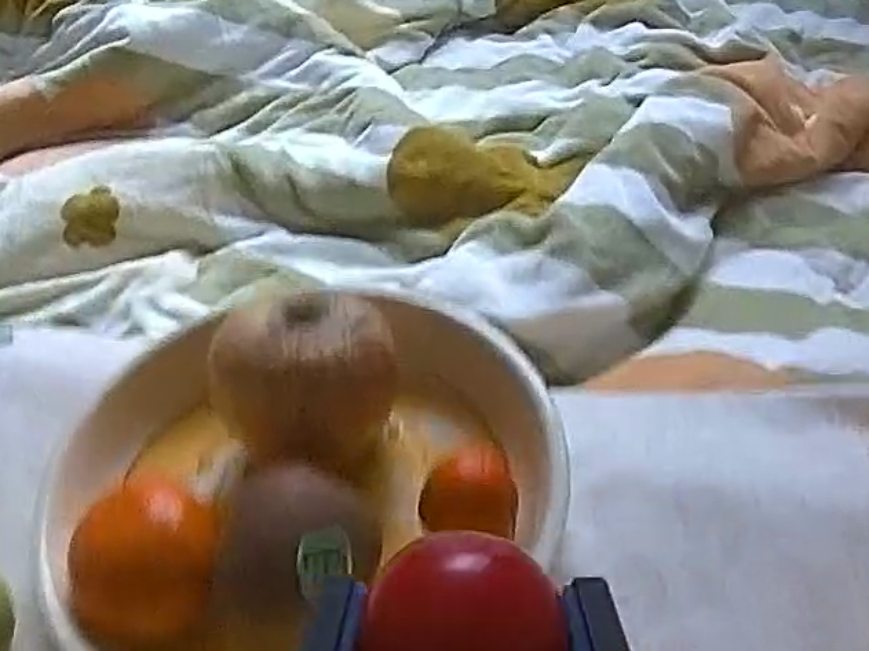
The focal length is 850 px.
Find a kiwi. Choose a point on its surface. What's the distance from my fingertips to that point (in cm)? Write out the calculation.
Where the fingertips would meet: pixel (463, 624), depth ~ 12.9 cm
Kiwi: pixel (289, 516), depth ~ 26.4 cm
Ahead = object depth - fingertip depth = 26.4 - 12.9 = 13.5 cm
Right of the fingertips ~ -5.4 cm
Down from the fingertips ~ 0.3 cm
Total distance = sqrt(ahead**2 + right**2 + down**2) = sqrt(13.5**2 + (-5.4)**2 + 0.3**2) = 14.5 cm
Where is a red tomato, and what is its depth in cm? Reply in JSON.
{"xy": [466, 640], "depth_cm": 10.2}
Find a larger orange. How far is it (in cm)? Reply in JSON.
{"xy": [145, 547], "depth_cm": 26.1}
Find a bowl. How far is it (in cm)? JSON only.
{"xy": [442, 348], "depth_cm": 34.7}
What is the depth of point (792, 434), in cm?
33.4
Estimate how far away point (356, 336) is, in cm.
30.1
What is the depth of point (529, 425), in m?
0.31
